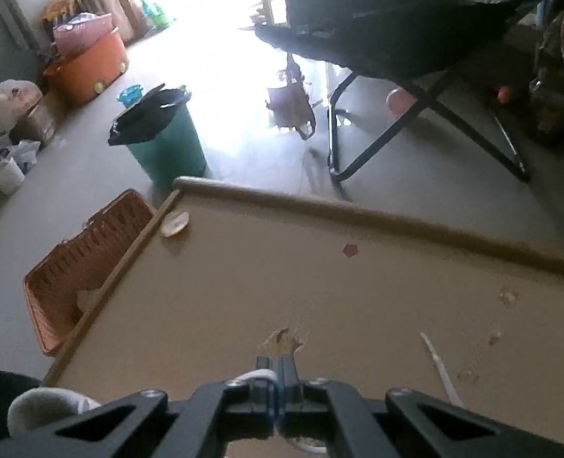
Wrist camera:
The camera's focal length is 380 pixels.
Query: Which has the larger distance to the camera, point (74, 232) or point (414, 52)? Answer in a sentence.
Result: Point (74, 232) sits farther back.
Query: Which has the larger distance to the camera, point (430, 316) or point (61, 100)? Answer in a sentence.
Result: Point (61, 100) sits farther back.
Query: Which has the larger distance to the camera, point (332, 95) or point (225, 18)? Answer in a sentence.
Result: Point (225, 18) sits farther back.
